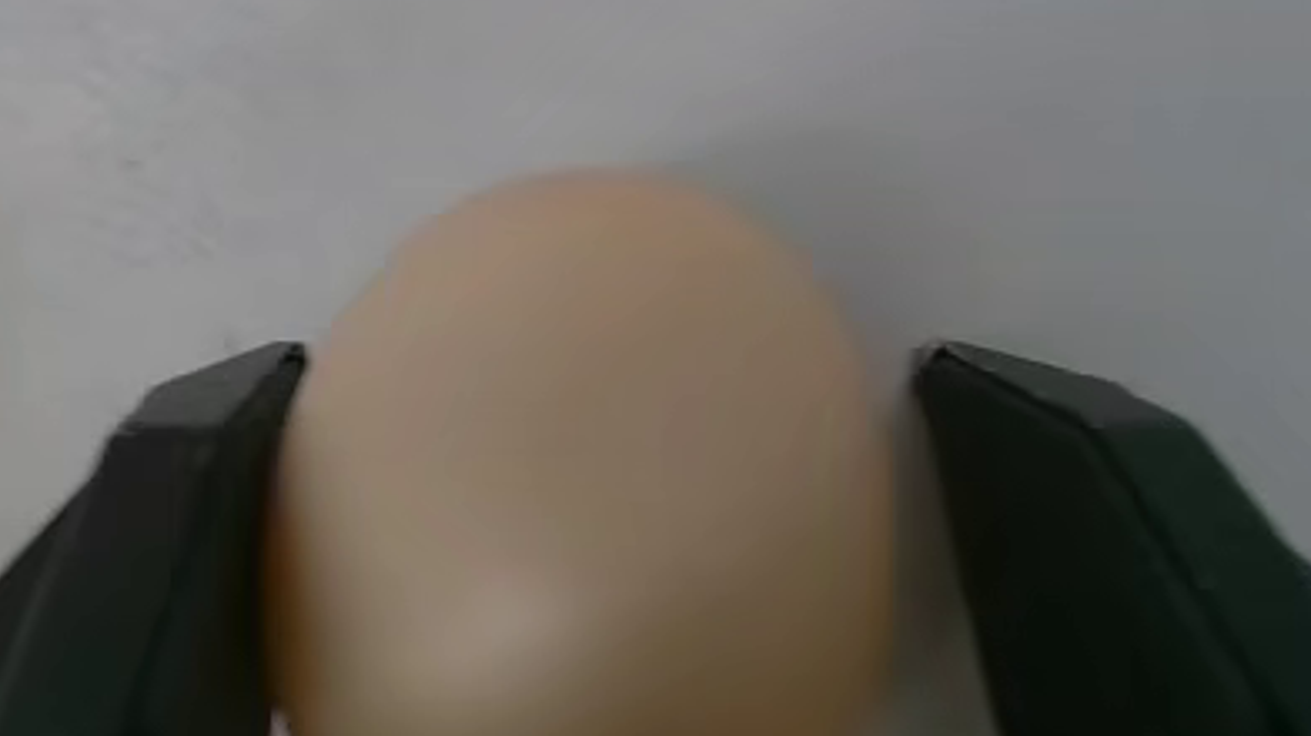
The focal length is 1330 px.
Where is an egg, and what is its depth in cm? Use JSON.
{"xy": [576, 587], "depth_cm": 7.1}
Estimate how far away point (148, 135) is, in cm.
11.6
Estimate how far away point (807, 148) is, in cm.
10.5
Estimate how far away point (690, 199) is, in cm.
8.9
